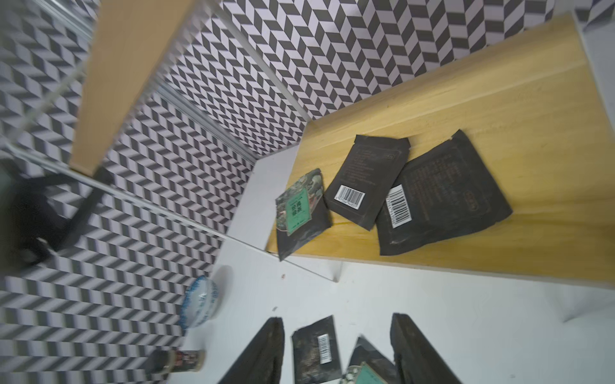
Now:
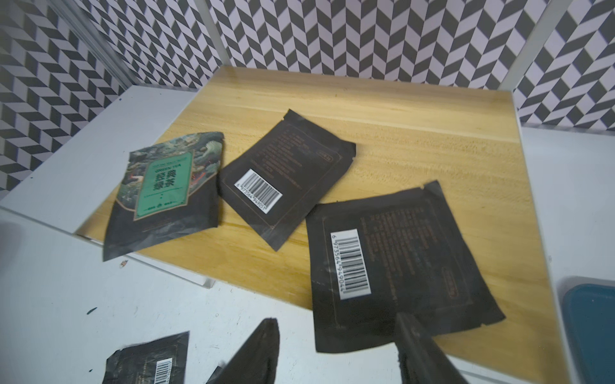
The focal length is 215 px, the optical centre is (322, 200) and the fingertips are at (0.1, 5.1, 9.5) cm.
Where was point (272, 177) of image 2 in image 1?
[356, 184]
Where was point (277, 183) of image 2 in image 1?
[360, 187]
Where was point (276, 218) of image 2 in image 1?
[365, 210]
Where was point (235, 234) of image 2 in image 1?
[342, 229]
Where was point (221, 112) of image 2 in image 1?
[315, 154]
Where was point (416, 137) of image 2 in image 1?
[464, 109]
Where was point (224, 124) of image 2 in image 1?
[318, 162]
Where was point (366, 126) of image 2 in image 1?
[417, 119]
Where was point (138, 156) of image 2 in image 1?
[279, 200]
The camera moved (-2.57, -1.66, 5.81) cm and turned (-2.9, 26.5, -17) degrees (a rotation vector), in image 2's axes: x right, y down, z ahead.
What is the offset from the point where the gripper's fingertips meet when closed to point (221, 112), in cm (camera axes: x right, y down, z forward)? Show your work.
In image 1: (315, 154)
Lens distortion: small
With the camera's turn undone = (315, 154) rotated by (2.9, -26.5, 17) degrees = (225, 120)
Parallax in y = 120 - 112 = 8 px, too small to triangulate
Estimated depth ~ 20.2 cm
Right of the camera ~ -9.6 cm
Down from the camera ~ -7.8 cm
Offset = (right, down, depth) - fingertips = (-9.6, -7.8, 20.2) - (0.1, 5.1, 9.5) = (-9.7, -12.9, 10.7) cm
If I closed now, would that point be between the fingertips? no
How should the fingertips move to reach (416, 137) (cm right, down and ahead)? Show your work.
In image 1: (464, 109)
Lens distortion: small
With the camera's turn undone = (464, 109) rotated by (2.9, -26.5, 17) degrees = (368, 139)
Parallax in x = 368 - 416 = -48 px
Pixels from centre = 368 - 322 = 46 px
Depth = (focal length * move right - pixels from centre * move ahead) / parallax = (215 * (-2.57) - 46 * 5.81) / (-48) = (-552.55 - 267.26) / (-48) = -819.81 / (-48) = 17.1 cm
Right of the camera ~ 7.4 cm
Down from the camera ~ -4.8 cm
Offset = (right, down, depth) - fingertips = (7.4, -4.8, 17.1) - (0.1, 5.1, 9.5) = (7.3, -9.9, 7.6) cm
If I closed now, would that point be between the fingertips? no
